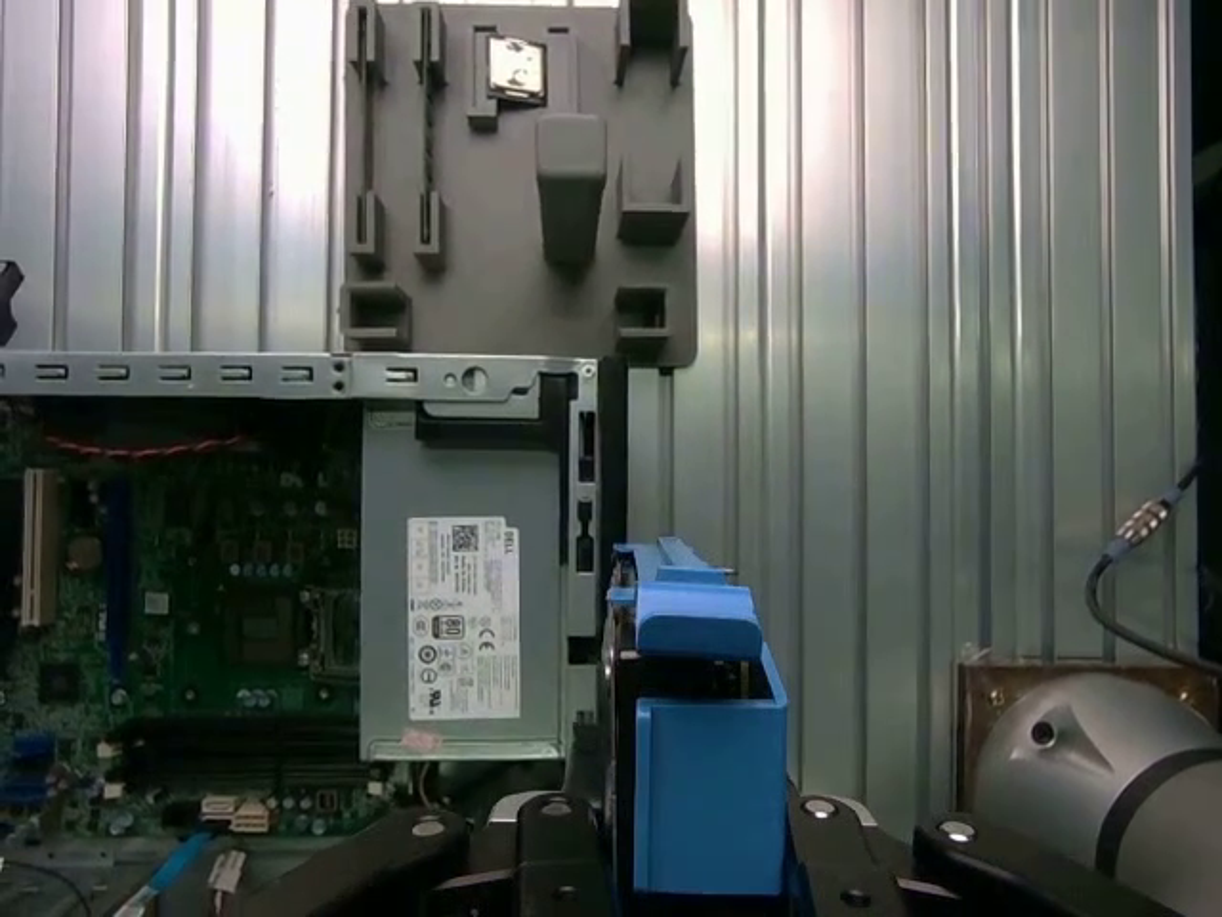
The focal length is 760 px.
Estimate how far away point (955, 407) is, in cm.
46.9
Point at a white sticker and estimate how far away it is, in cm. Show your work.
Position in the image: (464, 644)
Endpoints: (462, 518), (464, 718)
Span in the image = sqrt((464 - 462)**2 + (718 - 518)**2) = 200 px
Real span ~ 7.7 cm
Distance from the camera = focal length * real span / span in the image = 760 * 7.7 / 200 = 29.3 cm
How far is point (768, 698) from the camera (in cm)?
11.1
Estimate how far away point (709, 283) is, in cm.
46.3
